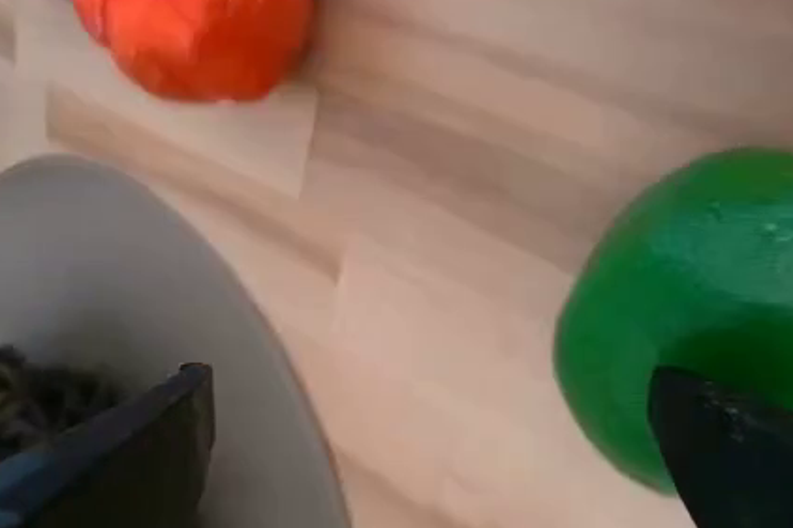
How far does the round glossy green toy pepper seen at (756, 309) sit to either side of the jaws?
Right 5.3 cm.
